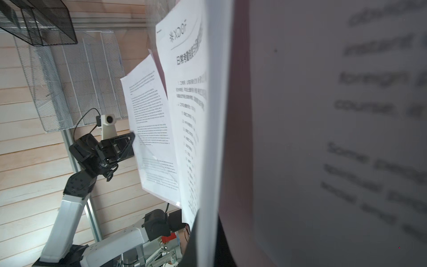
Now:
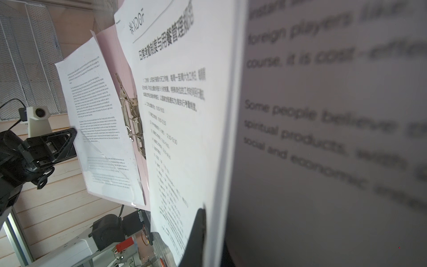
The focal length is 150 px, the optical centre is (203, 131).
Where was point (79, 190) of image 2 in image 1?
[134, 183]
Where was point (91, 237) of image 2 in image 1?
[144, 228]
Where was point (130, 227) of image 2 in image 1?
[175, 223]
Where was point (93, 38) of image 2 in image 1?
[150, 55]
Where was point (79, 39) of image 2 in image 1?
[136, 55]
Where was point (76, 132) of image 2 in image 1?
[134, 136]
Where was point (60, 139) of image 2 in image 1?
[123, 142]
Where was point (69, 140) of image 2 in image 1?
[129, 142]
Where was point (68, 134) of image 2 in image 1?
[128, 137]
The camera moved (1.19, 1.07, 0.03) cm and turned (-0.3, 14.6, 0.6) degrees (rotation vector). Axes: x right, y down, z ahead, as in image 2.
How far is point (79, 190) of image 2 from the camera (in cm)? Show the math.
In image 1: (134, 183)
Lens distortion: small
Without the rotation = (134, 183) rotated by (0.3, -14.6, -0.6) degrees = (81, 192)
Parallax in x = 81 - 79 = 2 px, too small to triangulate
Depth ≈ 68.6 cm
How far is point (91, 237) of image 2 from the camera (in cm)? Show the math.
In image 1: (144, 228)
Lens distortion: small, but non-square pixels can throw off triangulation
Depth ≈ 42.1 cm
